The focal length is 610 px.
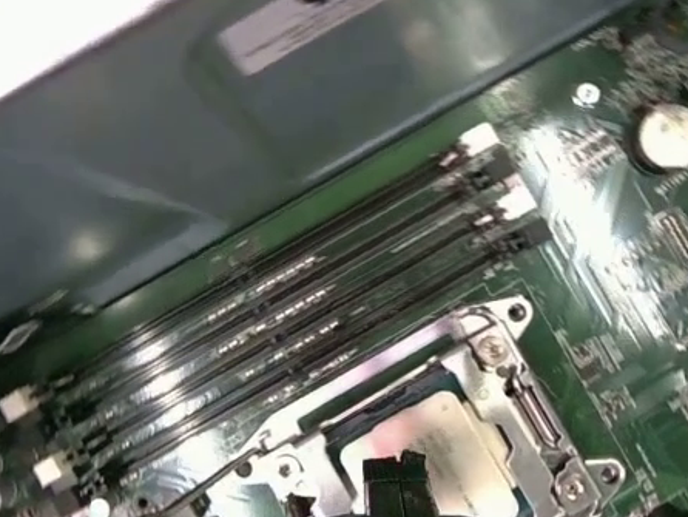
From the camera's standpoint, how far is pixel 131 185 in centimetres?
10.7

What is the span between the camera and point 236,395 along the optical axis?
0.605ft

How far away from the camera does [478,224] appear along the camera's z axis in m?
0.180

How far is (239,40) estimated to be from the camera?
0.074m

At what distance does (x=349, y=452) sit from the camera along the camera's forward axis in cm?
17.7

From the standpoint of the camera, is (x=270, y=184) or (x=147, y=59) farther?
(x=270, y=184)

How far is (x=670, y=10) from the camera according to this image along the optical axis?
175 mm

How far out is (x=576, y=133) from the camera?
18.4 cm

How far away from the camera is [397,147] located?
18.4cm

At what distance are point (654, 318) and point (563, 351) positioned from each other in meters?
0.030

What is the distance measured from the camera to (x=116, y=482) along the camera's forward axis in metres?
0.185

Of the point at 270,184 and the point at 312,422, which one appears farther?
the point at 312,422

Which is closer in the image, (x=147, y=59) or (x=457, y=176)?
(x=147, y=59)

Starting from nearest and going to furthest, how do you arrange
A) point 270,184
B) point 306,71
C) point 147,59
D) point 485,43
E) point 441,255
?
point 147,59 < point 306,71 < point 485,43 < point 270,184 < point 441,255

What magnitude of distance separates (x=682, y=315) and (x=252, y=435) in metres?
0.135

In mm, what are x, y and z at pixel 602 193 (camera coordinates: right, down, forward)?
(79, -20, 184)

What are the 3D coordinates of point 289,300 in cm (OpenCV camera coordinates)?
(-1.6, 1.2, 18.4)

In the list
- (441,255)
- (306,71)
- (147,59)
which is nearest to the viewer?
(147,59)

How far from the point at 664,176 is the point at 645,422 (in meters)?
0.075

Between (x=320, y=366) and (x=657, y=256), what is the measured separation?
0.108 m

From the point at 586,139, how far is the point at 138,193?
13.5cm

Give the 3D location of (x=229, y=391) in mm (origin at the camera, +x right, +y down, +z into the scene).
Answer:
(-34, 40, 185)

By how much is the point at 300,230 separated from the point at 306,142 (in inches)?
1.91
